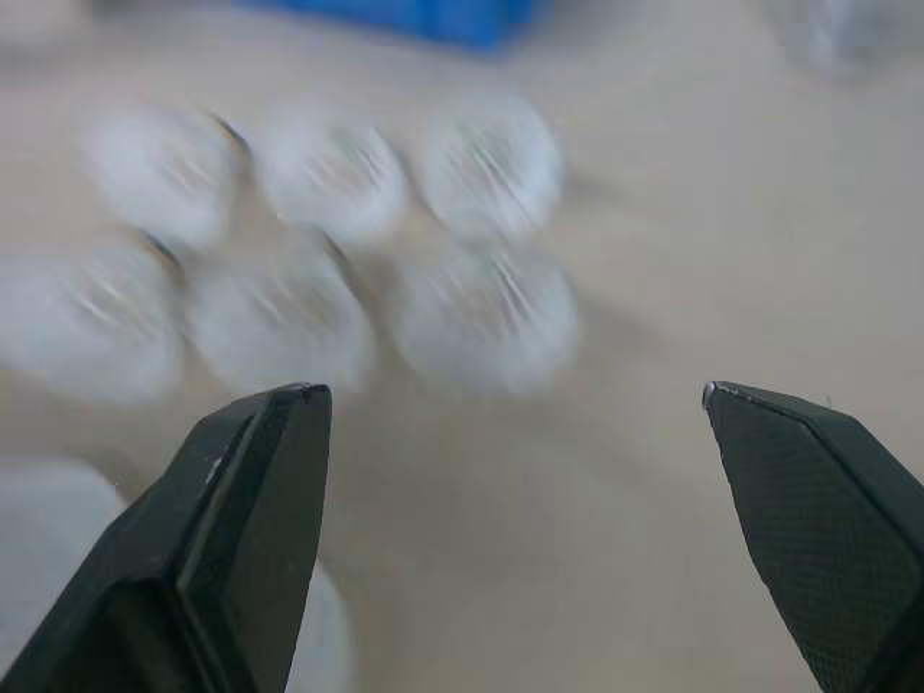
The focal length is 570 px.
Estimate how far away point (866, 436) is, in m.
0.07
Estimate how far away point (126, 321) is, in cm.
23.3
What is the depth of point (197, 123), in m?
0.33
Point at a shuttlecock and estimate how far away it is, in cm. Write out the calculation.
Position in the image: (485, 324)
Edge pixels: (393, 319), (578, 319)
Size in the image = 578 - 393 = 185 px
True size ~ 7.4 cm
Depth = focal length * true size / size in the image = 570 * 7.4 / 185 = 22.8 cm
